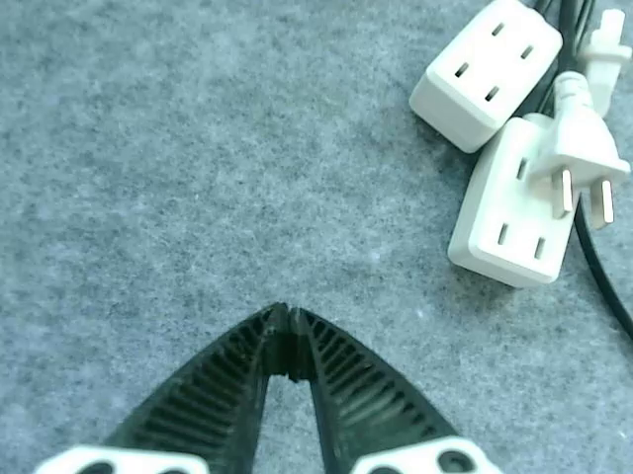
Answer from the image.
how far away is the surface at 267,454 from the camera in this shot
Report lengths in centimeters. Approximately 13.1 centimeters.
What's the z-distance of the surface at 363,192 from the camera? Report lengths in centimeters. Approximately 14.8 centimeters.
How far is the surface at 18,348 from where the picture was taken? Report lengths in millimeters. Approximately 133 millimeters.
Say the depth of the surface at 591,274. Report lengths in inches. Approximately 5.8 inches.
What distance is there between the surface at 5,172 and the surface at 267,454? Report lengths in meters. Approximately 0.120 meters.
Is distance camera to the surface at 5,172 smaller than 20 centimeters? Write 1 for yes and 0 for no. 1
